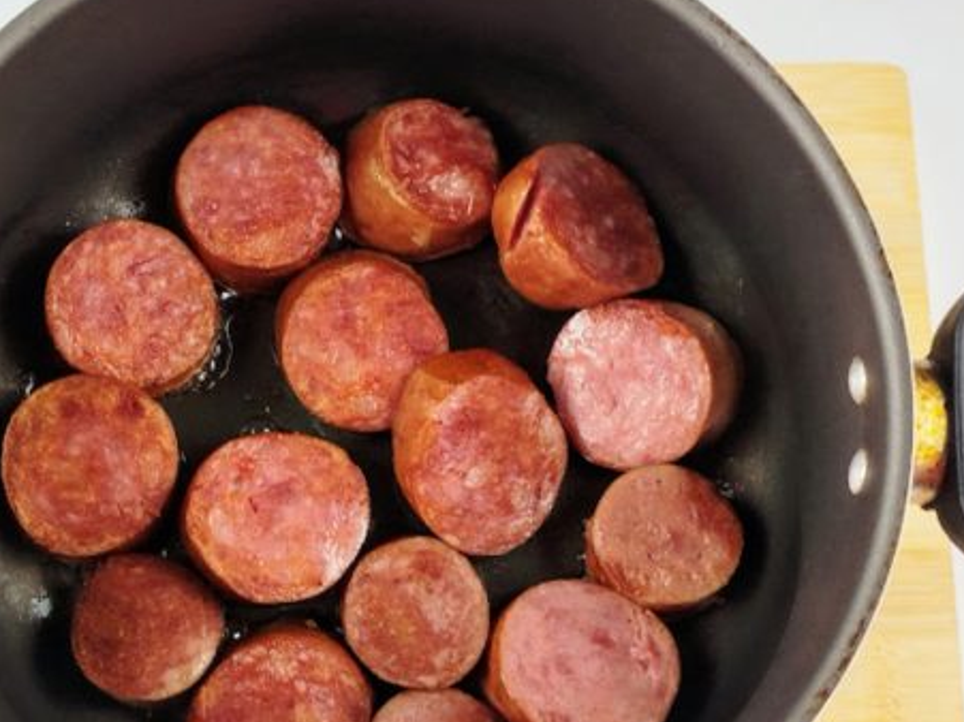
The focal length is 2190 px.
Operator: will need to grip the sliced sausage located at x=477, y=451, how wide is it
Answer in centimetres. Answer in a sentence.
Robot: That'd be about 3.9cm.
